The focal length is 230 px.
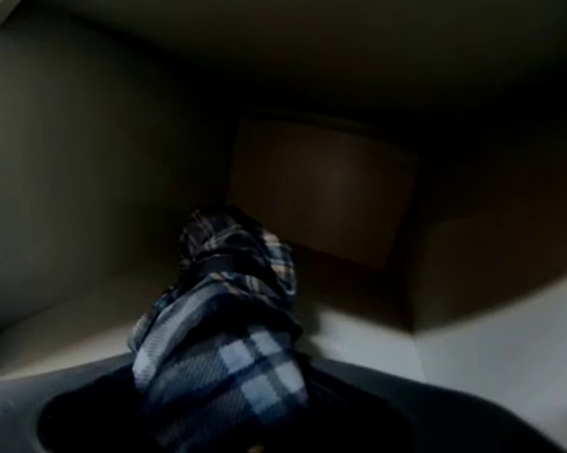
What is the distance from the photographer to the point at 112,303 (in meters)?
0.144

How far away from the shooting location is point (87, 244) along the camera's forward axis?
0.457 feet

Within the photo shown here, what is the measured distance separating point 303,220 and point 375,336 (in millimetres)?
221

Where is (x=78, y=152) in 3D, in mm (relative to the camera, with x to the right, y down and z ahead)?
(-139, -57, 114)

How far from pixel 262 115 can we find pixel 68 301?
0.372m

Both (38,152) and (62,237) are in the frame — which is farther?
(62,237)

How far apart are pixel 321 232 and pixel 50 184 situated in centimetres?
36.0

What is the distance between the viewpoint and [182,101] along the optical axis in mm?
217

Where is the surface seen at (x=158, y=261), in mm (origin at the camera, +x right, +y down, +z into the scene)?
(-141, 39, 229)

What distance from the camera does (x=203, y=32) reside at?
127mm

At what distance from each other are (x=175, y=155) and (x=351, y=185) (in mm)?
261

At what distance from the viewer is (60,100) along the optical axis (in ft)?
0.294

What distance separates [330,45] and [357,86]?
7.5 centimetres

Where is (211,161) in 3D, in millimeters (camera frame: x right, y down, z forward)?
(-101, -96, 313)

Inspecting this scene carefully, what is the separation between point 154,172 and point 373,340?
26.7 centimetres

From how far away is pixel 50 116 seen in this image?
0.086 metres

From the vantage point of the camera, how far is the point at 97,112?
12.0 centimetres

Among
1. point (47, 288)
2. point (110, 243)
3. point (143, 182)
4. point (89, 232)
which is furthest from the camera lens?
point (143, 182)

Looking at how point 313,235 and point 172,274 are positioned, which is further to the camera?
point 313,235

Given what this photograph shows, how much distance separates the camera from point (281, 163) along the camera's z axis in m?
0.375

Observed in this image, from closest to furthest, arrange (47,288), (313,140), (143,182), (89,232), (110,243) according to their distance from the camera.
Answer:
(47,288) < (89,232) < (110,243) < (143,182) < (313,140)

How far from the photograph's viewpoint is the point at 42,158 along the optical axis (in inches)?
3.47
